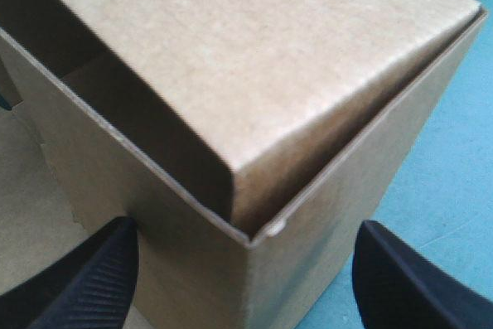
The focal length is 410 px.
Sideways distance, fingertips to the flat-cut brown cardboard box at column 224, row 289? Give it in cm. Answer in a sentence.
Laterally, the flat-cut brown cardboard box at column 224, row 289 lies away from the gripper tips by 0.5cm left.

Where along the depth axis is the flat-cut brown cardboard box at column 224, row 289, counting from the camera? Give it in cm. Answer in a sentence.
The distance between the lens and the flat-cut brown cardboard box at column 224, row 289 is 10.2cm.

